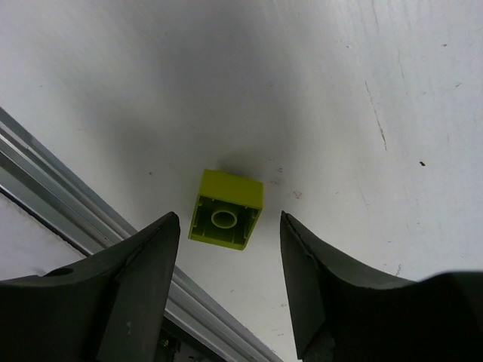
Operator: The lime block at x=225, y=219 — how wide is it in reality? (in cm) Tell me briefly.
Robot: Around 3.1 centimeters, I'd say.
Operator: Quick one: depth of the metal rail at x=76, y=215? (in cm) Tell me briefly.
Robot: About 18.9 centimeters from the camera.
Operator: Can you tell how far the lime block at x=225, y=219 is from the camera? (in cm) Tell me briefly.
Robot: 15.4 centimeters from the camera.
